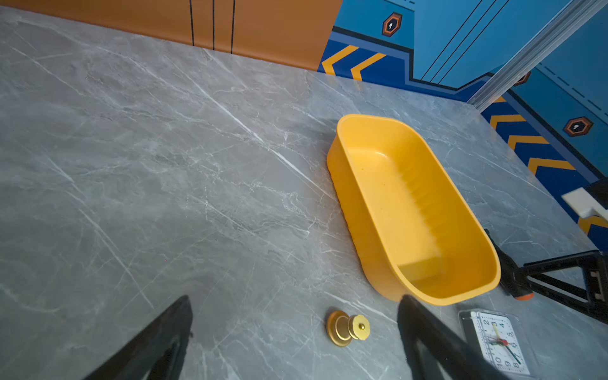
Between pixel [256, 114] and the brass knob at [349, 326], the one more in the foreground is the brass knob at [349, 326].
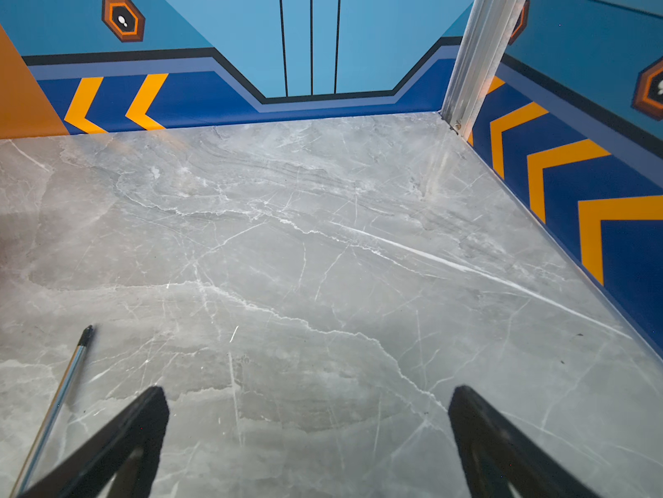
Between the shaft at [53, 405] and pixel [636, 289], the one more in the foreground is the shaft at [53, 405].
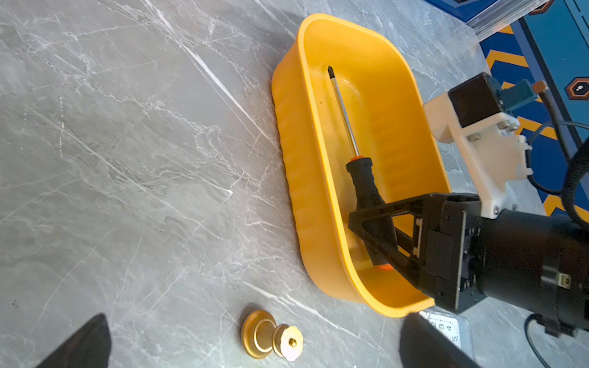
Between pixel [422, 304] and pixel [84, 85], the one more in the foreground is pixel [84, 85].
